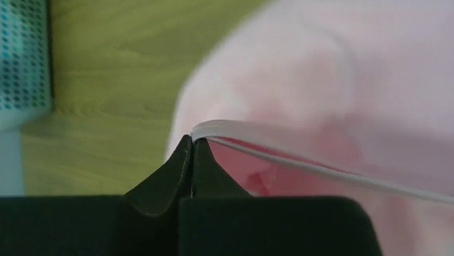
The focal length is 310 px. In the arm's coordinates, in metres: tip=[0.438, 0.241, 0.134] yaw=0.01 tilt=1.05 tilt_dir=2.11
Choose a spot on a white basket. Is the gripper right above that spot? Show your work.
White basket: pixel (9, 22)
Spot straight below the gripper: (299, 124)
Error right in the picture: about -0.401 m
Error up in the picture: about 0.129 m
Picture right, in the arm's axes = (cos(yaw), sin(yaw)) = (cos(0.01), sin(0.01)) = (1.000, 0.010)
Picture up, in the arm's axes = (-sin(yaw), cos(yaw)) = (-0.010, 1.000)
Move = error right * picture right + error up * picture up = -0.401 * (1.000, 0.010) + 0.129 * (-0.010, 1.000) = (-0.402, 0.125) m
Target = tip + move = (0.438, 0.241) + (-0.402, 0.125) = (0.036, 0.366) m
Length of the move = sqrt((-0.402)^2 + 0.125^2) = 0.421 m
Lined up (within 0.02 m)? 0.421 >= 0.02, so no
